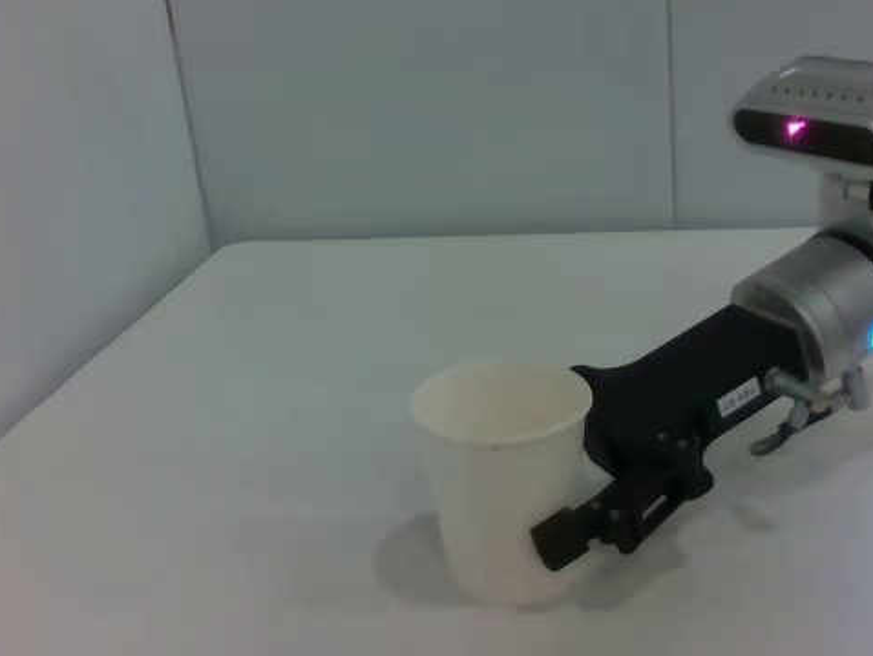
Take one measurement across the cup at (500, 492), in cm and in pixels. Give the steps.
Real span ~ 9.9 cm
Opposite edges: (500, 362), (500, 605)
Span in the image = 605 - 362 = 243 px
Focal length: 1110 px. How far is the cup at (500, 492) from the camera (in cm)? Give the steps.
Distance = focal length * real span / span in the image = 1110 * 9.9 / 243 = 45.2 cm
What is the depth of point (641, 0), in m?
0.804
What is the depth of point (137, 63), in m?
0.842
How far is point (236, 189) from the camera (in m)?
0.947
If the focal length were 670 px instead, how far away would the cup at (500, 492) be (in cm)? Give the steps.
Distance = focal length * real span / span in the image = 670 * 9.9 / 243 = 27.3 cm
